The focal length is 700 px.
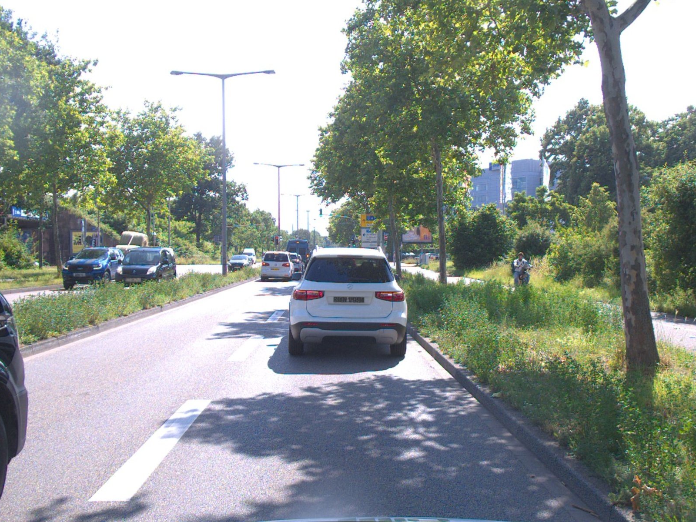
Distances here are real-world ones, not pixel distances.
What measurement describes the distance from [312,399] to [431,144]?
16204 mm

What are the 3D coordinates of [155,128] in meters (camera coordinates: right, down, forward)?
(-14.88, -9.80, 54.40)

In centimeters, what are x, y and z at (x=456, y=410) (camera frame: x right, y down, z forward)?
(110, 143, 705)

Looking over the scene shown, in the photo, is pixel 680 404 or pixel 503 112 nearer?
pixel 680 404

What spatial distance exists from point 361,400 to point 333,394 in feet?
1.38

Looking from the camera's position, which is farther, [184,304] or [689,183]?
[184,304]

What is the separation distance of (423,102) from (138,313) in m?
11.2

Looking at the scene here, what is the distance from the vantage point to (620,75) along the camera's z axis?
336 inches

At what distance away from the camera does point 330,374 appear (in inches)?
355

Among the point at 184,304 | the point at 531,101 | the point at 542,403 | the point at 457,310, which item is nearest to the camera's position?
the point at 542,403

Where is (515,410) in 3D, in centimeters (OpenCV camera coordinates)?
(157, 133, 655)

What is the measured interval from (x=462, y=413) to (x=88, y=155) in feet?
111

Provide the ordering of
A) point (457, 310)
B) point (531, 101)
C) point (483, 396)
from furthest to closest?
point (531, 101)
point (457, 310)
point (483, 396)

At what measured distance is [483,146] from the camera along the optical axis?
73.8ft

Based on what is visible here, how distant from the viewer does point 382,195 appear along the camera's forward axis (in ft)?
134

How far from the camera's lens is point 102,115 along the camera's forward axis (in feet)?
121

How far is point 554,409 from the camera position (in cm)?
590

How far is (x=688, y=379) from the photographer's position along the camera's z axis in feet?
25.0

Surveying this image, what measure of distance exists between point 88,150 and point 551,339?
102 feet

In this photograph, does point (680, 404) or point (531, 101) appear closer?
point (680, 404)

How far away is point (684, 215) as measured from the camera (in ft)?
63.4

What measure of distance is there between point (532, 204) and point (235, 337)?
55296 millimetres

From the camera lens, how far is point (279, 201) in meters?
72.6
